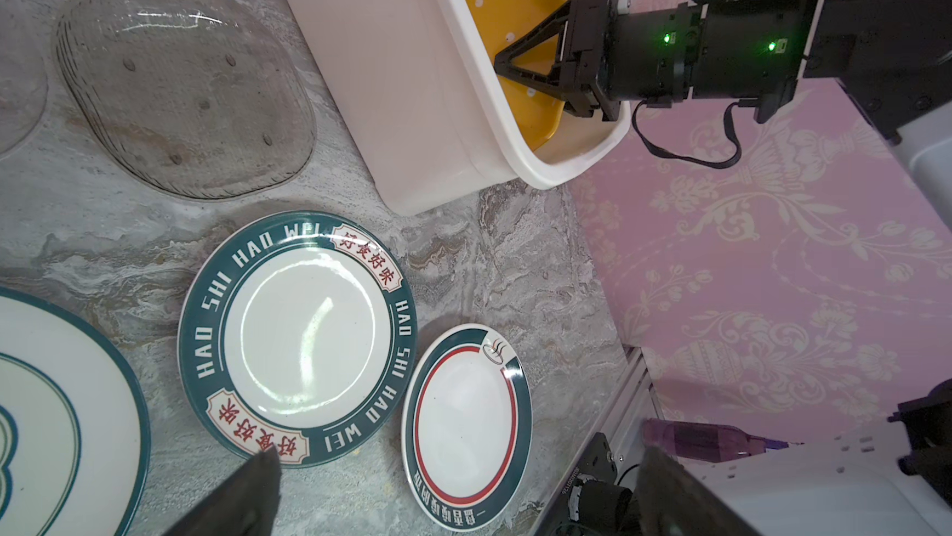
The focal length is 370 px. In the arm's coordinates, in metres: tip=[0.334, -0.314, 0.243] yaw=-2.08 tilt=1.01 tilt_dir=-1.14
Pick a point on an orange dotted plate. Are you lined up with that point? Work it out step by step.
Orange dotted plate: at (506, 3)
Spot straight below the gripper: (239, 408)
Offset right in the picture ≈ 0.135 m
Offset up in the picture ≈ 0.320 m
Picture right, in the arm's axes = (cos(yaw), sin(yaw)) = (cos(-2.08), sin(-2.08)) = (-0.487, -0.873)
Picture up, in the arm's axes = (-sin(yaw), cos(yaw)) = (0.873, -0.487)
Move = offset right * picture right + offset up * picture up = 0.135 * (-0.487, -0.873) + 0.320 * (0.873, -0.487) = (0.214, -0.274) m
Goal = tip + move = (0.334, -0.314) + (0.214, -0.274) = (0.548, -0.588) m
Length of the move = sqrt(0.214^2 + (-0.274)^2) = 0.348 m
Lined up (within 0.02 m)? 0.348 >= 0.02, so no
